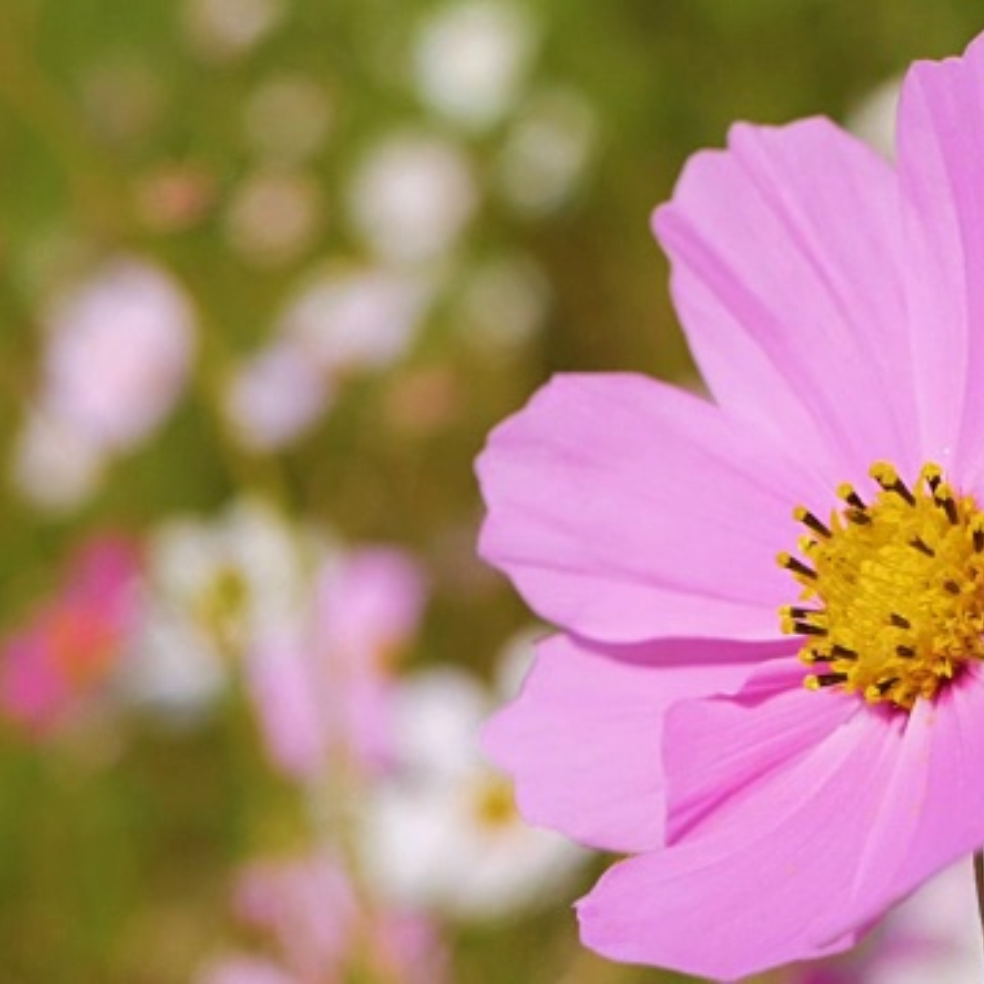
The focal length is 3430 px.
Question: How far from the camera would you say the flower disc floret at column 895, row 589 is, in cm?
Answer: The camera is 26.5 centimeters from the flower disc floret at column 895, row 589.

